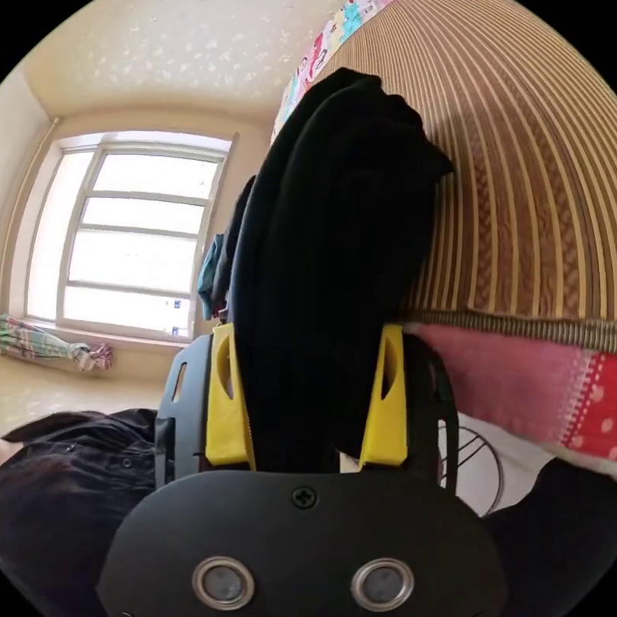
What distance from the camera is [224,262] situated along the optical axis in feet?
1.846

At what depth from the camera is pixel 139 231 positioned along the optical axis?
1.520 meters

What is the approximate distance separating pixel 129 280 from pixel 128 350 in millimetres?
608

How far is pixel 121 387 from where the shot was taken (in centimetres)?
124.4

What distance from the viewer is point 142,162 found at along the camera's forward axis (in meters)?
1.468

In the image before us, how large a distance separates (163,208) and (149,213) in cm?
13.8

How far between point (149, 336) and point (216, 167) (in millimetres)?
1691

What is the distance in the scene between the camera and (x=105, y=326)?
4.597 ft

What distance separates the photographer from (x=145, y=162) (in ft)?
4.861

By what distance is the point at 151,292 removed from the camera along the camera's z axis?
158.4cm

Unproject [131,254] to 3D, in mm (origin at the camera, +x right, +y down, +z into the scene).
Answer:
(-1550, -516, 1515)

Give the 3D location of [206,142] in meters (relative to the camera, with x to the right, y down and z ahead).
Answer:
(-0.911, -1.549, 1.548)

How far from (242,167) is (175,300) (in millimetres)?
1260

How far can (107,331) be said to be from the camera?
1412 millimetres

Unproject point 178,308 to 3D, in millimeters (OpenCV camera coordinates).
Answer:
(-1111, -15, 1663)

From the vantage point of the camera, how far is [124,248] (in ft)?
4.865
